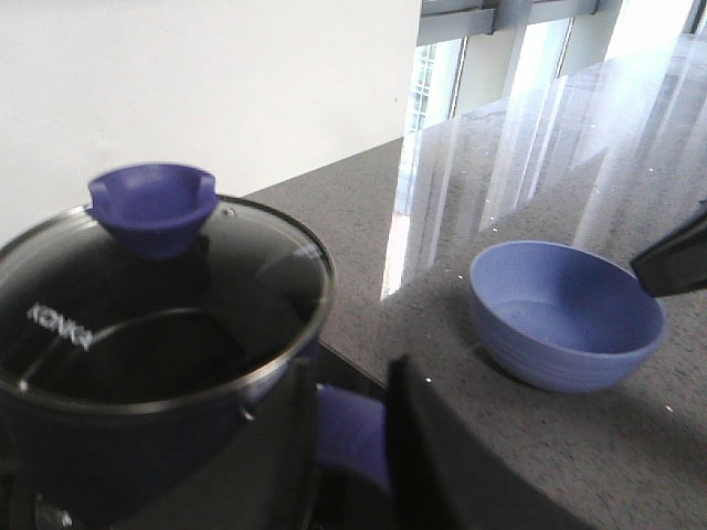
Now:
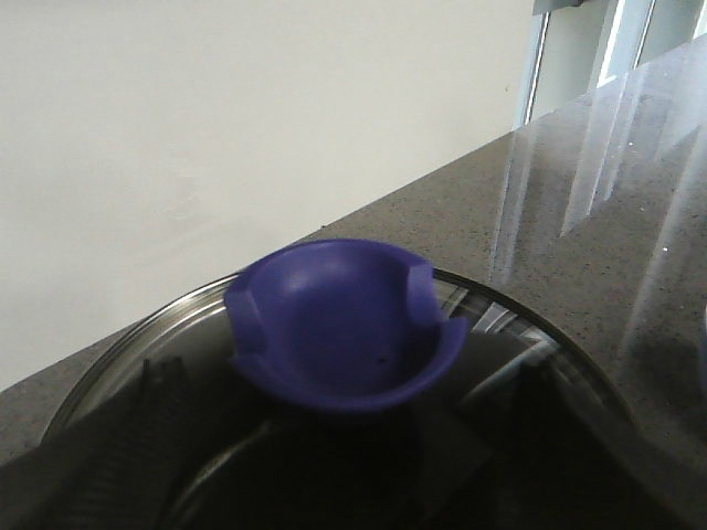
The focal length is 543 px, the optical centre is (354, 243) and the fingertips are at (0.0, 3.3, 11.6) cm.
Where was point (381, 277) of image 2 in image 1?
[183, 183]
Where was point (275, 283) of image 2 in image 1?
[120, 181]
